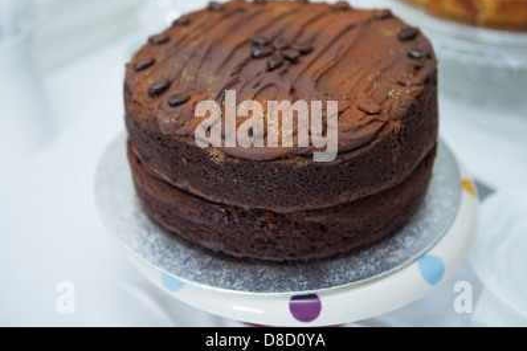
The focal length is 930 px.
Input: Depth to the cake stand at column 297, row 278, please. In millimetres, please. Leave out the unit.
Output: 634
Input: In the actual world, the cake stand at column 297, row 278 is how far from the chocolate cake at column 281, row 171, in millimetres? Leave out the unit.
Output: 80
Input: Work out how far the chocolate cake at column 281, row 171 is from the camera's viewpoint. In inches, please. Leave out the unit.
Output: 23.8
